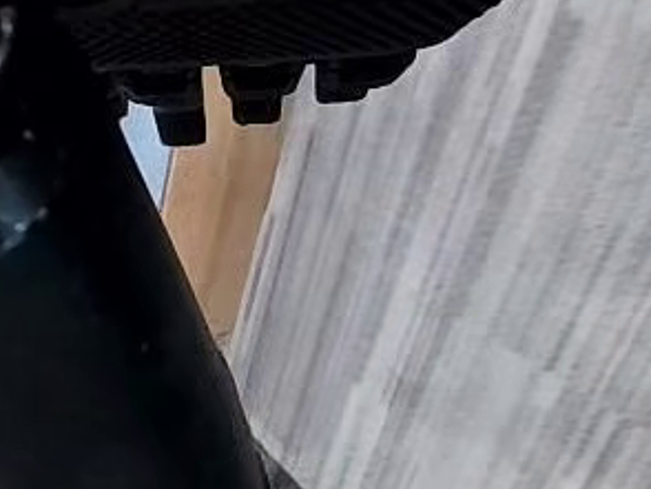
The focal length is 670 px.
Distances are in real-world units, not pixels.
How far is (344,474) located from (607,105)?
562 millimetres

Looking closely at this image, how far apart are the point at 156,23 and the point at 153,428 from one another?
0.145 feet

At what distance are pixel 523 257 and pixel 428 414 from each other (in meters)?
0.22

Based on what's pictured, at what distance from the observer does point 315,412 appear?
99.2 centimetres

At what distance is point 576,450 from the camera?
0.70m

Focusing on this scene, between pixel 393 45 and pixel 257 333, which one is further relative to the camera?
pixel 257 333

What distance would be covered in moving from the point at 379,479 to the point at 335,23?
2.898ft

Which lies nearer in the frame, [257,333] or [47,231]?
[47,231]

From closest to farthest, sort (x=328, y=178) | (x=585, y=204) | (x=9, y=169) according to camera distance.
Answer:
(x=9, y=169) < (x=585, y=204) < (x=328, y=178)

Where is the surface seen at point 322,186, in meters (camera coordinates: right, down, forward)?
(-0.009, -0.081, 0.977)

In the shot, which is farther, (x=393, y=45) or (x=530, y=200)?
(x=530, y=200)

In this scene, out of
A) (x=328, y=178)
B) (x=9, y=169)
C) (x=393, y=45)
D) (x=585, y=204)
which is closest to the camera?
(x=9, y=169)

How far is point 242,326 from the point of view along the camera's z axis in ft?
3.70

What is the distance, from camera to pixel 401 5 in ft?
0.26

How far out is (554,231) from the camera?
0.73m

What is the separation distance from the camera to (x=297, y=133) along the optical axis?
40.05 inches

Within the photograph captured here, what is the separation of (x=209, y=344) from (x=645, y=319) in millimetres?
654

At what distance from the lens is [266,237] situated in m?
1.07

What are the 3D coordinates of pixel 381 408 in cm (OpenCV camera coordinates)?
(7.0, 21.4, 89.3)

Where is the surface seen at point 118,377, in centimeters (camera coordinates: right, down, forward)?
(-2.1, 1.3, 6.5)

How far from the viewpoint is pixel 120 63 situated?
0.09 metres

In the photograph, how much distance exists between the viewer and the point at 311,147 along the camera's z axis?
39.24 inches
